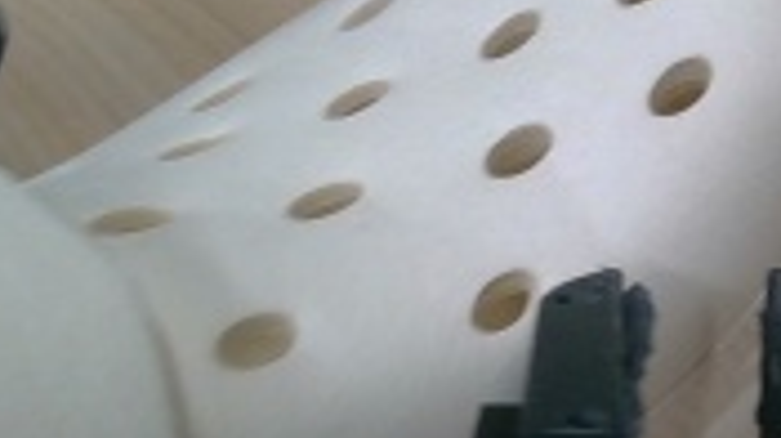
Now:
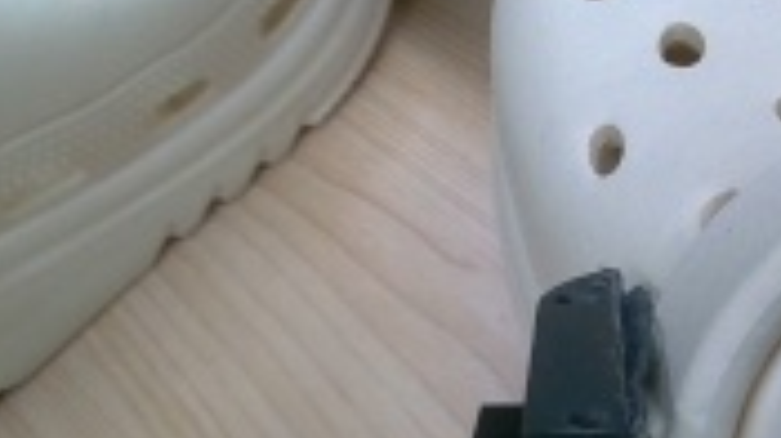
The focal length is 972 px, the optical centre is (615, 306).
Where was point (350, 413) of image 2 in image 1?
out of view
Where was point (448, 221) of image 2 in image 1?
out of view
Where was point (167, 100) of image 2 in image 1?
out of view
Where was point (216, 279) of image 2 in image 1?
out of view
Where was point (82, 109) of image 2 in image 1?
out of view
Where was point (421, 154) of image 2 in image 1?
out of view
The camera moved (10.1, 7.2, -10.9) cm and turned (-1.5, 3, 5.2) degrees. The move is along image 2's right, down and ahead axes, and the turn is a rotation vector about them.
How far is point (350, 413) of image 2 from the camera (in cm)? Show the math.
Match in image 1: out of view, so can't triangulate
Depth ≈ 22.5 cm
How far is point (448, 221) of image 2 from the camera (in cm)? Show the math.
Match in image 1: out of view, so can't triangulate
Depth ≈ 24.7 cm
